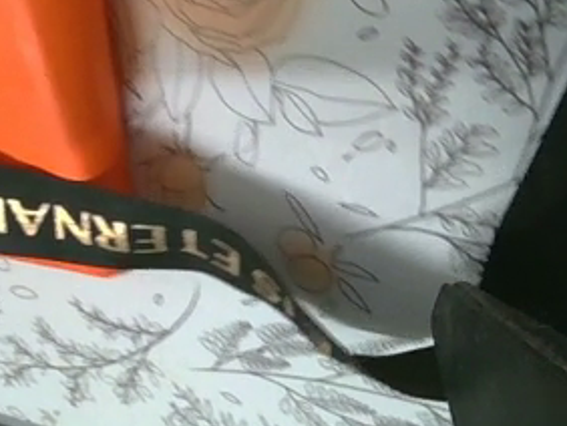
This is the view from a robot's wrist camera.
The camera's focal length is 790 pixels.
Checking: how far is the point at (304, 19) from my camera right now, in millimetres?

It's 151 millimetres away.

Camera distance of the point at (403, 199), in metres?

About 0.160 metres.

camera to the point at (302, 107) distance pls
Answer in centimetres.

The camera is 16.1 centimetres from the point at (302, 107).

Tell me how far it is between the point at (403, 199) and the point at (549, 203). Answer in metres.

My estimate is 0.028 metres.

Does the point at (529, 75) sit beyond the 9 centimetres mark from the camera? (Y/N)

Y

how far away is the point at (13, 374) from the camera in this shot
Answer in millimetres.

About 270 millimetres from the camera.

